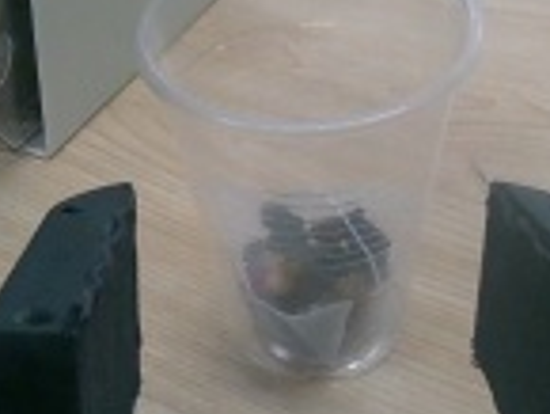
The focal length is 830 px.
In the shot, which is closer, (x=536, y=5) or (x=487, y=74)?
(x=487, y=74)

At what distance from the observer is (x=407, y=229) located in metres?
0.181

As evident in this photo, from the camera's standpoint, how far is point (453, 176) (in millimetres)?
266

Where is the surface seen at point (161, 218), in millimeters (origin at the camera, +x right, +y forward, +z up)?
(-36, 259, -4)

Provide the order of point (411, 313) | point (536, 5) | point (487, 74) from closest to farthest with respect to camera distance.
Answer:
point (411, 313) → point (487, 74) → point (536, 5)

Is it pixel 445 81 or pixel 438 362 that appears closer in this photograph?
pixel 445 81

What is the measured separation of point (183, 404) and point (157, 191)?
3.20 inches

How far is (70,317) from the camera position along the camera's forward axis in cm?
7.6

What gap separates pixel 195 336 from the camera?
226mm

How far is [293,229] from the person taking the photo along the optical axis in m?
0.171

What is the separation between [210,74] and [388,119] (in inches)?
2.43

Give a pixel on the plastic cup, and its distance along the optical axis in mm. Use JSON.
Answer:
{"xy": [312, 127], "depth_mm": 147}

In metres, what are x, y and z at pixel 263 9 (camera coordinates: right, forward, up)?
(-0.003, 0.197, 0.047)

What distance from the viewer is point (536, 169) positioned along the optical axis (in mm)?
266

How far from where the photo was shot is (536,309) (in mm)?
93

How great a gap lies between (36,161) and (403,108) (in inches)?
6.82

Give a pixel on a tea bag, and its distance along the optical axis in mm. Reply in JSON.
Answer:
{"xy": [305, 263], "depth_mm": 178}

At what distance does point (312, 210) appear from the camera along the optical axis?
0.542ft

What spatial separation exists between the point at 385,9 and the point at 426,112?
55 millimetres
